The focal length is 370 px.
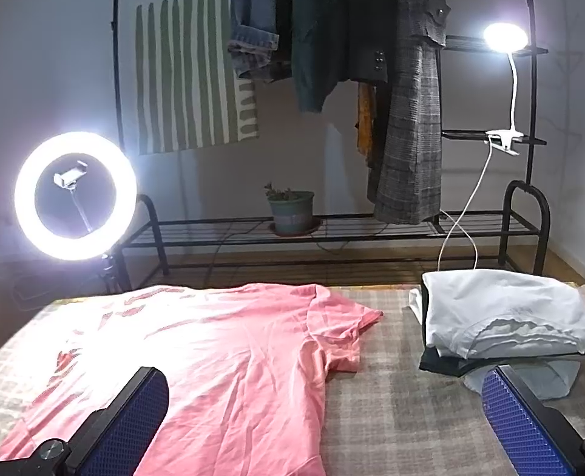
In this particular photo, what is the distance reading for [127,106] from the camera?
1.160 metres

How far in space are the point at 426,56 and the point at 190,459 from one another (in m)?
0.957

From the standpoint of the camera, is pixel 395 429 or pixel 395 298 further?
pixel 395 298

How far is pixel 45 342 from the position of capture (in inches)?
22.71

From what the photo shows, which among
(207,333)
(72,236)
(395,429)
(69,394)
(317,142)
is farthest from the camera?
(317,142)

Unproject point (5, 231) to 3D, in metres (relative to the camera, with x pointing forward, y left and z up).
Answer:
(1.799, 1.773, 0.071)

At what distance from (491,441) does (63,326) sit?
73.9 centimetres

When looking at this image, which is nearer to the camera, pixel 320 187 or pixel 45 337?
pixel 45 337

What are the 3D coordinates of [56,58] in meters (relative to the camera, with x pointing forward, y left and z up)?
(1.415, 1.180, 0.892)

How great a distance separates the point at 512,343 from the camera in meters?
0.381

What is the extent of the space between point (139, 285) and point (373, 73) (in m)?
1.134

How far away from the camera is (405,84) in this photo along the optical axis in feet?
2.722

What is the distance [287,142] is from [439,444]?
1.369 metres

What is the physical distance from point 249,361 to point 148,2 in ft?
3.835

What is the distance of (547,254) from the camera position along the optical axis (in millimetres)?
1441

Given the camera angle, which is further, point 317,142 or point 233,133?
point 317,142

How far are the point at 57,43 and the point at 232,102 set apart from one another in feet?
3.817

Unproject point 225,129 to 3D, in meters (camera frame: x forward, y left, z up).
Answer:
(1.132, 0.214, 0.343)

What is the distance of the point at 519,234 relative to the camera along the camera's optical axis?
3.546 ft

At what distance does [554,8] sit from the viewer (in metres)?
1.103

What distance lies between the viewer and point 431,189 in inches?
39.40

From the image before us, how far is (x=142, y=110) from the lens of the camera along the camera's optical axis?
1.130m

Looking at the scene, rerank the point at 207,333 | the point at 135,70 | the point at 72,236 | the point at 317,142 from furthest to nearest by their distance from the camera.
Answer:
the point at 317,142, the point at 135,70, the point at 72,236, the point at 207,333
